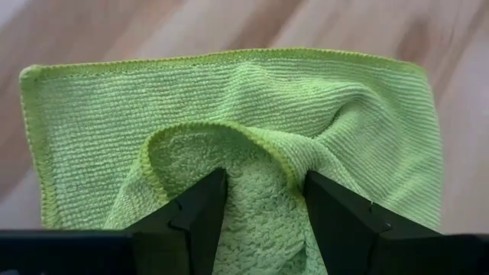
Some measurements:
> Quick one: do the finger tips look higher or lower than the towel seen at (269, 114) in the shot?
In the shot, the finger tips appear lower than the towel seen at (269, 114).
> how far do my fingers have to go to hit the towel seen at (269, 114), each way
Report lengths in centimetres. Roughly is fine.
0 centimeters left, 3 centimeters up and 1 centimeter forward from the fingertips.
